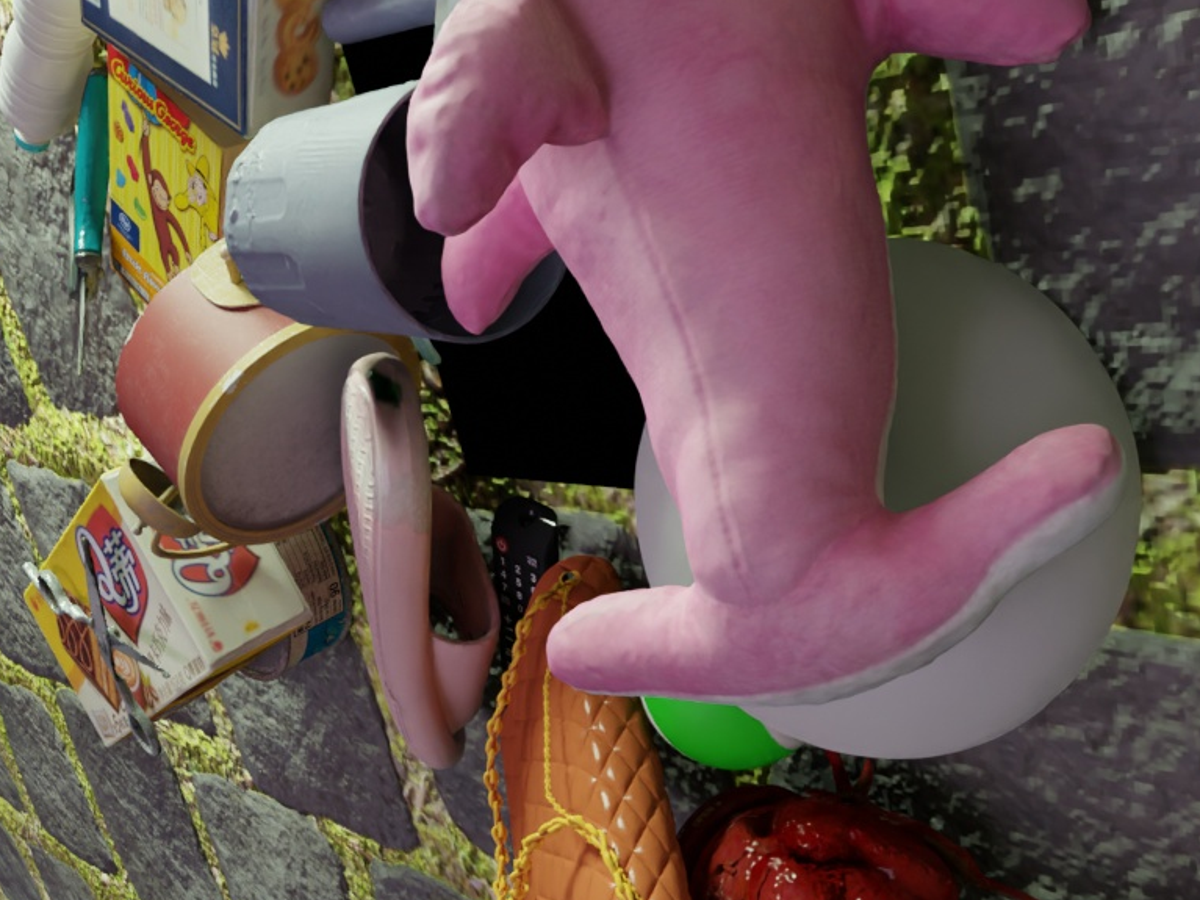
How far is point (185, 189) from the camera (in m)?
0.65
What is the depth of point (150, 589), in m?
0.75
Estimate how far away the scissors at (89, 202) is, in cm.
73.0
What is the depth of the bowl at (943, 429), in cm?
40.0
